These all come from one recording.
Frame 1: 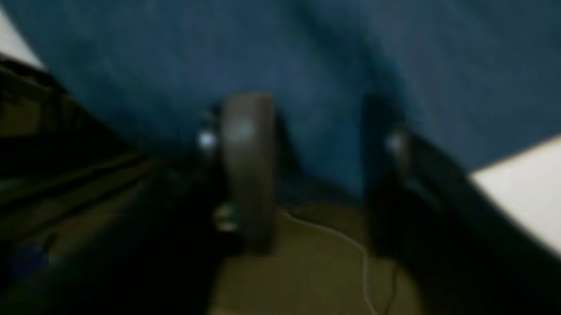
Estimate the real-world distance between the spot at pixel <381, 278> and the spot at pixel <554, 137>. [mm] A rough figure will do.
Around 880 millimetres
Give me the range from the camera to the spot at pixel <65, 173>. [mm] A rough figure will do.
Around 291 millimetres
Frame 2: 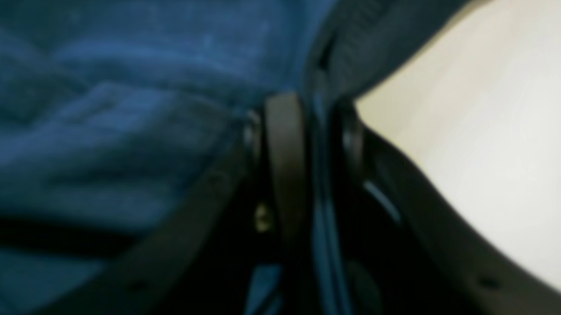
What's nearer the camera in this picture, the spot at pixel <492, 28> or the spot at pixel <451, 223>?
The spot at pixel <451, 223>
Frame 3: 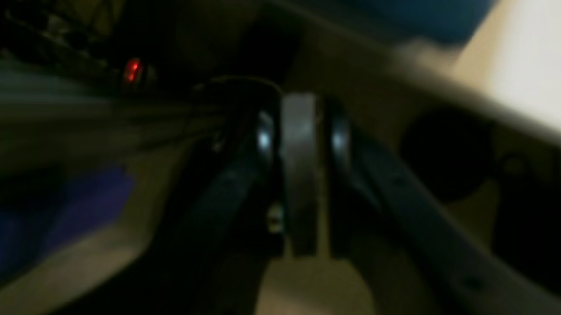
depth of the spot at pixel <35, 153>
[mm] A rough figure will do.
Around 206 millimetres
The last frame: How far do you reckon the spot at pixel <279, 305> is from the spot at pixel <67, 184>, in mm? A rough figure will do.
Around 841 millimetres
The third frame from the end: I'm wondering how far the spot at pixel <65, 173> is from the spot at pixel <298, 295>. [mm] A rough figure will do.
Around 745 millimetres
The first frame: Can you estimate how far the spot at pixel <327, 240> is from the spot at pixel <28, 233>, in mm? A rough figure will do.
Around 718 millimetres
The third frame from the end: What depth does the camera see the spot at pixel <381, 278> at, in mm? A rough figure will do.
Around 921 millimetres
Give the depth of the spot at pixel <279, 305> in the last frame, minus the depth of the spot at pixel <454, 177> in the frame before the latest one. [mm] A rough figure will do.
894 millimetres
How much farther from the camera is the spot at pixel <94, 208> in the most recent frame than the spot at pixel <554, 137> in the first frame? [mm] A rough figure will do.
167 millimetres
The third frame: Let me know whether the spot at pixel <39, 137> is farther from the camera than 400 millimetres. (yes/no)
No
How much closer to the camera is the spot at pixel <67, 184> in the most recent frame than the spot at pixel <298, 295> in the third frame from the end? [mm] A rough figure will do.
688 millimetres
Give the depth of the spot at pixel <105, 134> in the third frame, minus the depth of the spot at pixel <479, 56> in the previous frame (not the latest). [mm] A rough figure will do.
172 millimetres
